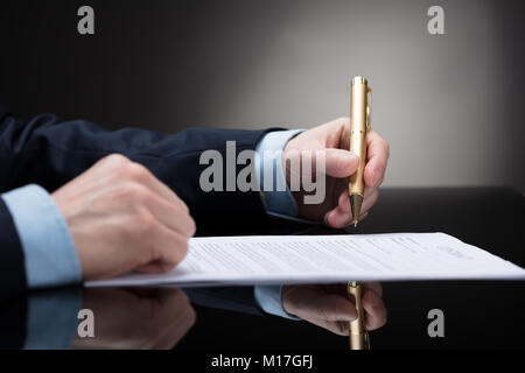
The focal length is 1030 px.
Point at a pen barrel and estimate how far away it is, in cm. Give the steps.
Pixel: (358, 131)
Edges: (357, 194), (359, 77)
Span in pixels = √((359 − 357)² + (194 − 77)²) = 117 px
Real span ≈ 10.3 cm
Distance = focal length × real span / span in pixels = 1030 × 10.3 / 117 = 90.7 cm
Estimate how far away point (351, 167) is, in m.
0.87
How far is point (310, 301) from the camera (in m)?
0.64
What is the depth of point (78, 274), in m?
0.65
